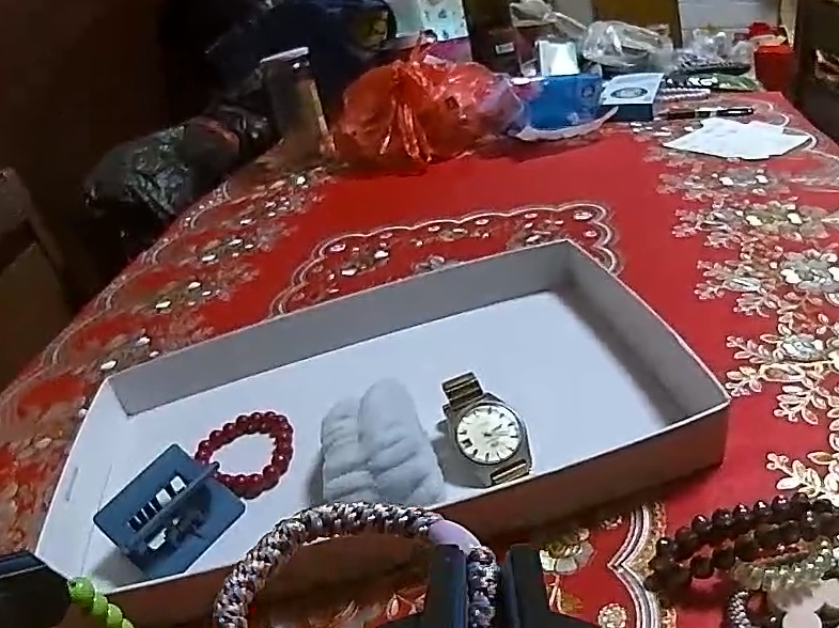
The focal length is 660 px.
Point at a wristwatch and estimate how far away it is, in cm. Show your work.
Location: (490, 438)
Opposite edges: (450, 439), (518, 417)
Span in pixels = sqrt((518 - 450)**2 + (439 - 417)**2) = 71 px
Actual span ~ 3.5 cm
Depth = focal length * actual span / span in pixels = 660 * 3.5 / 71 = 32.5 cm
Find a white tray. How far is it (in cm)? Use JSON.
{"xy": [620, 408], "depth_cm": 33.7}
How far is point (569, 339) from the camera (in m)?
0.399
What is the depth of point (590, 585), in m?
0.255
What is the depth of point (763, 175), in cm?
58.2
